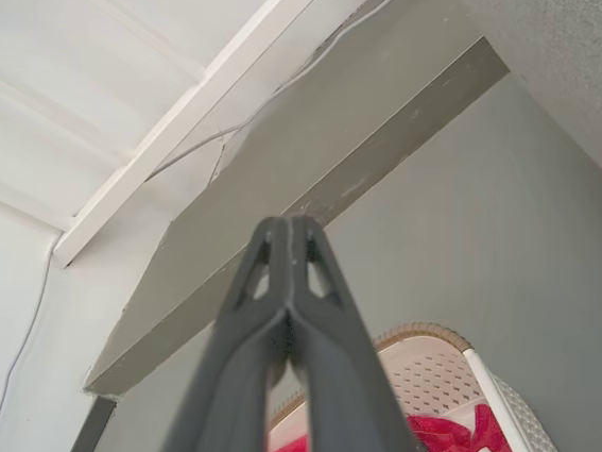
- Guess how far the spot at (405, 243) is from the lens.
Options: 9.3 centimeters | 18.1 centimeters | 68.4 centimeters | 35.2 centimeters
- 68.4 centimeters
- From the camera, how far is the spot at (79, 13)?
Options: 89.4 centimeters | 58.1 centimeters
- 89.4 centimeters
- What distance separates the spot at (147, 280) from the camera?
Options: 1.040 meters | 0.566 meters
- 1.040 meters
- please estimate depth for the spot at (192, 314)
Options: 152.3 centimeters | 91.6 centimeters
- 91.6 centimeters
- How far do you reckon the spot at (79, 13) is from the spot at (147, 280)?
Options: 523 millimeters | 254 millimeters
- 523 millimeters
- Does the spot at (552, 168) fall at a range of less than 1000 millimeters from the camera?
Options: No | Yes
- Yes
